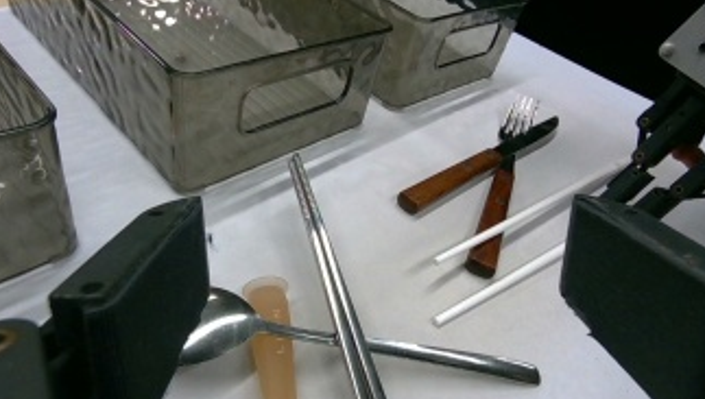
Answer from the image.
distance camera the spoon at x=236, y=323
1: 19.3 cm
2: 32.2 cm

1

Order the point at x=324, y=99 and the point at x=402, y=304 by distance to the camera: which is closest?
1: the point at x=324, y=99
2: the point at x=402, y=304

2

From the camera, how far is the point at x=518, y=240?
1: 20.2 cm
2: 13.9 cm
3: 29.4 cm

3

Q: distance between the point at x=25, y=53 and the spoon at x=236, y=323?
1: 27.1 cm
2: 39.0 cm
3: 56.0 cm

1

